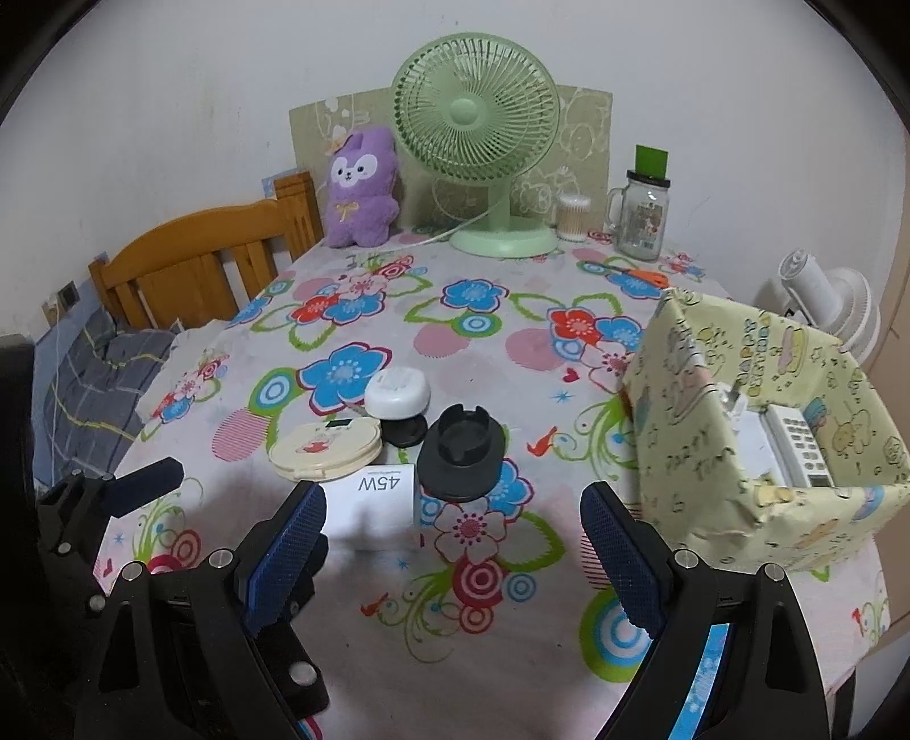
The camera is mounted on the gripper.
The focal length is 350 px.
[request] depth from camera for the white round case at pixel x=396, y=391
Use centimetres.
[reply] 23.7 centimetres
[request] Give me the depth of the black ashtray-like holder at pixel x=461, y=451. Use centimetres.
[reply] 21.6 centimetres
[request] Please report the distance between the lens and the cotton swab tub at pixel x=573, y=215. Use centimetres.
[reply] 50.1 centimetres
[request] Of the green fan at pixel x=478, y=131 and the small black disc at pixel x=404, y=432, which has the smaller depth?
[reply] The small black disc
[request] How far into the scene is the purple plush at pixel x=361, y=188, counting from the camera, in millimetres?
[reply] 487 millimetres
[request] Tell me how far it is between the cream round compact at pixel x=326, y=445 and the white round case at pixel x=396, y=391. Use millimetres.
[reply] 62 millimetres
